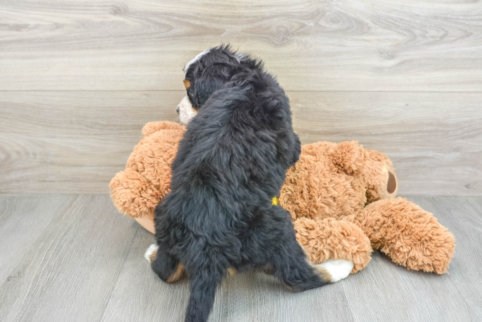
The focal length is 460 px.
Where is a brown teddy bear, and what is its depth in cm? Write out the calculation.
Position in the image: (314, 202)
Edges: (127, 163), (451, 234)
Span in the image = sqrt((451 - 127)^2 + (234 - 163)^2) = 332 px
Real span ≈ 47.0 cm
Distance = focal length * real span / span in the image = 460 * 47.0 / 332 = 65.1 cm
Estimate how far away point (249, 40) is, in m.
0.733
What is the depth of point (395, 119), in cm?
77.8
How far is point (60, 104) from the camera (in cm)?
78.1
